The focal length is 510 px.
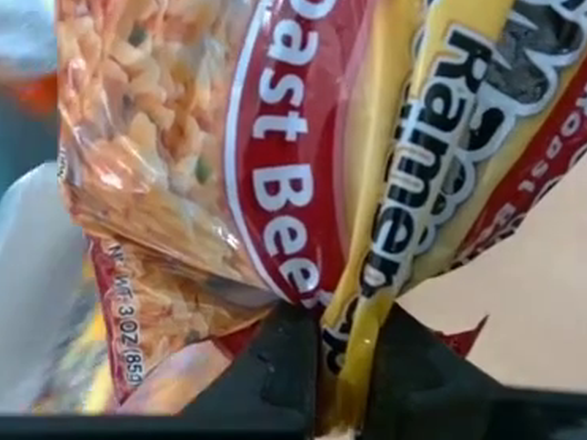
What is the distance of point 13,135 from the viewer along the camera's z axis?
0.303 meters

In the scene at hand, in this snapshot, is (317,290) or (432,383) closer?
(432,383)

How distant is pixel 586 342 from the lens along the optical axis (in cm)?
23.9

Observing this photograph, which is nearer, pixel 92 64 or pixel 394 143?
pixel 394 143

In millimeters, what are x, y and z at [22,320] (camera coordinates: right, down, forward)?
(-141, 52, 260)

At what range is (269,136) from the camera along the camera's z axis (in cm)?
8.5

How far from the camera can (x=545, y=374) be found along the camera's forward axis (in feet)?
0.807

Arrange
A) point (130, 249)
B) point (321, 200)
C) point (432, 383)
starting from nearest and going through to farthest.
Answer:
point (432, 383), point (321, 200), point (130, 249)

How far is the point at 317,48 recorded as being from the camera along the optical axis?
0.264 feet

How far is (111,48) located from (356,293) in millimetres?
65

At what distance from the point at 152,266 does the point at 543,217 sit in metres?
0.189

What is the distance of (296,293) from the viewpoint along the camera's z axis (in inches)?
3.47

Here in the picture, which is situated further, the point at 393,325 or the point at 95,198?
the point at 95,198

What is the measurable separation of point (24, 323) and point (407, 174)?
0.252m

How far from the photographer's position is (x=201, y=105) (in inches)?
3.55

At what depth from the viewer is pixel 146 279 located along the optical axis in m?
0.115

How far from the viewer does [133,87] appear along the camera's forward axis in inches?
3.79

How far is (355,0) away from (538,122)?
0.034 metres

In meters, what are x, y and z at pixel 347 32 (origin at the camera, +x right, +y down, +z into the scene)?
(0.008, -0.029, 0.079)

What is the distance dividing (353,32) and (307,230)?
3.2 cm

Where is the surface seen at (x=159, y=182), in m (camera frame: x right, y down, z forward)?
(-0.026, -0.007, 0.097)

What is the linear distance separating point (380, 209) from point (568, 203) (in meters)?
0.188

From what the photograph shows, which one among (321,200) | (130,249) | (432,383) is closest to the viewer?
(432,383)
